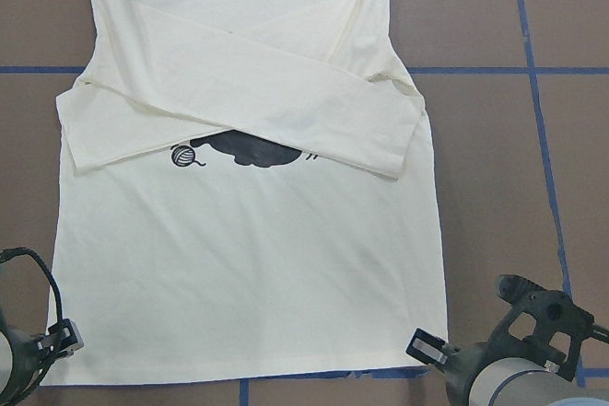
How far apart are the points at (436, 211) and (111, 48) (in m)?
0.49
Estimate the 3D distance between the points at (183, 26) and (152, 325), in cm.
41.4
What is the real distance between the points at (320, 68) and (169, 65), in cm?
20.9
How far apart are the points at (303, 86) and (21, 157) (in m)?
0.39
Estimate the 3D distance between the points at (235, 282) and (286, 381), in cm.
13.1
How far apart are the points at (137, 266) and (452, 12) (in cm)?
57.0
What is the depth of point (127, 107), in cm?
87.8
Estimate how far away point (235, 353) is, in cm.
76.5
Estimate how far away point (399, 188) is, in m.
0.83
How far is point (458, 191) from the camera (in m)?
0.84
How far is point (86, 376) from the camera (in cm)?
75.3
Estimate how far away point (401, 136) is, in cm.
85.9
